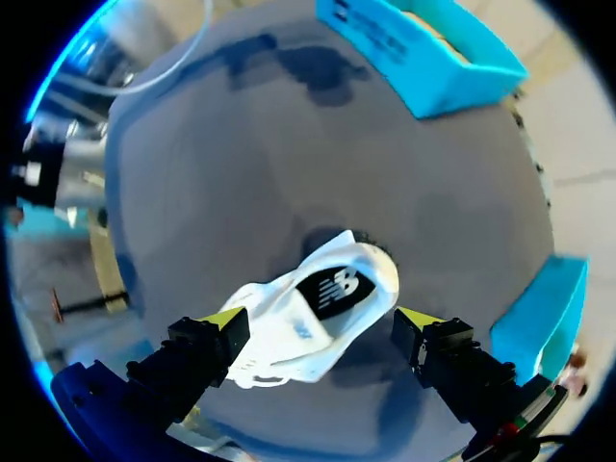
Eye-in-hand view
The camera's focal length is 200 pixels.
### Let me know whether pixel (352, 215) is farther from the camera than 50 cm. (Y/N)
N

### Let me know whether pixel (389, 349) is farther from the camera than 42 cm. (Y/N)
N

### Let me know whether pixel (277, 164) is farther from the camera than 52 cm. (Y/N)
N

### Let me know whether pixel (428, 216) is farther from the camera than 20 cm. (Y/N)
Y

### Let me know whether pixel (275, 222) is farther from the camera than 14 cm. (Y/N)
Y

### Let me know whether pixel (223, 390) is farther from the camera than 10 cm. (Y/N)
Y

